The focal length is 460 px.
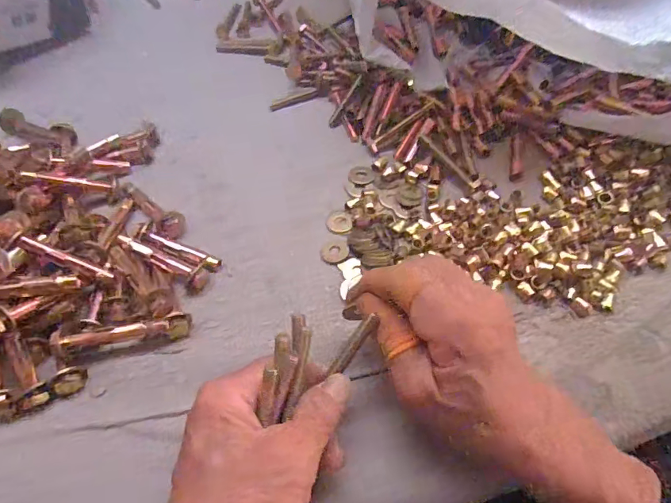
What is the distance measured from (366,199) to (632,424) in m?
0.220

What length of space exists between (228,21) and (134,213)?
258 millimetres

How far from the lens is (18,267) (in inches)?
10.60

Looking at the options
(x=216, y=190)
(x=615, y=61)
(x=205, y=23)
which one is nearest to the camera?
(x=615, y=61)

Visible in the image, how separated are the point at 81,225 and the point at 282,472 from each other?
225mm

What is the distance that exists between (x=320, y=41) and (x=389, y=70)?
0.102 m

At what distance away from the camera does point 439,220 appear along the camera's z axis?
0.336 metres

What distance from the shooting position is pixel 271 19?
0.472 metres

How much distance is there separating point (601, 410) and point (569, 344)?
0.041 metres

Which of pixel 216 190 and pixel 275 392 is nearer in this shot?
pixel 275 392

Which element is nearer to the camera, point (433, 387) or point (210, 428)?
point (210, 428)

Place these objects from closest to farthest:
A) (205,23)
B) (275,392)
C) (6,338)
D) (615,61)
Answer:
1. (275,392)
2. (6,338)
3. (615,61)
4. (205,23)

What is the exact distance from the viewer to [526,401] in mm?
223

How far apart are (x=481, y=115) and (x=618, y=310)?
18.7cm

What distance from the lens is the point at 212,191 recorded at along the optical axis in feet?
1.195

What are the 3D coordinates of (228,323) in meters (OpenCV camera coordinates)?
(-0.070, 0.046, 0.296)

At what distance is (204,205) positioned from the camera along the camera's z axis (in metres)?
0.353

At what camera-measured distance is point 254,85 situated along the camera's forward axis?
1.408 feet

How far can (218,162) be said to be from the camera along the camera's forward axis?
0.385m

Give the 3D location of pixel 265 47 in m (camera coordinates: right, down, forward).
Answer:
(-0.070, -0.203, 0.455)

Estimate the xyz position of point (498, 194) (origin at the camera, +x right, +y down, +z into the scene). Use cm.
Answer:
(12.4, -4.3, 34.8)

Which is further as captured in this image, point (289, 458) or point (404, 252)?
point (404, 252)

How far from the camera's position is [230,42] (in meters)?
0.461
